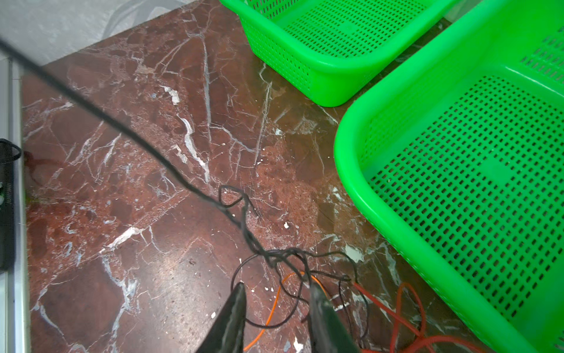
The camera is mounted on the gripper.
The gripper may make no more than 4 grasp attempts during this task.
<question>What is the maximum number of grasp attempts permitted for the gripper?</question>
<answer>4 attempts</answer>
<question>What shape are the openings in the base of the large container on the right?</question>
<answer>Small and roughly square</answer>
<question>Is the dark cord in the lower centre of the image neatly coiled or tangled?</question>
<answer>Tangled</answer>
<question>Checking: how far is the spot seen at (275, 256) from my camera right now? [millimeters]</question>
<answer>220</answer>
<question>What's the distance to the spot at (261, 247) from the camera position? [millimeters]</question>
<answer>223</answer>
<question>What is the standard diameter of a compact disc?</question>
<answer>12 centimetres</answer>
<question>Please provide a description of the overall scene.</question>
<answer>Two green perforated plastic baskets rest on a reddish-brown, marble-patterned surface with pale veins. A dark cord extends from the upper left to a tangle near the bottom centre, where orange-red cords also lie. The dark tips of a gripper are visible at the lower edge.</answer>
